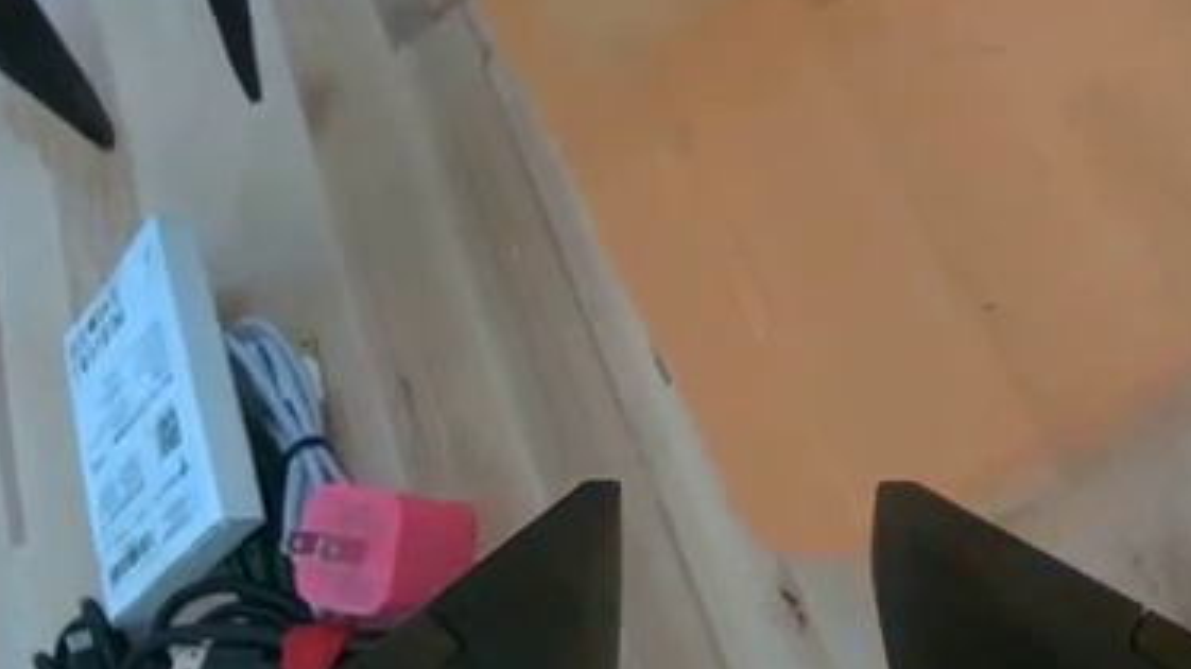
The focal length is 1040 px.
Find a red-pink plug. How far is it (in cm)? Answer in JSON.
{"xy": [383, 546], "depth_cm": 28.2}
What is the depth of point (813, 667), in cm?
26.4
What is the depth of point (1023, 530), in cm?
24.9
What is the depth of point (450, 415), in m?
0.33
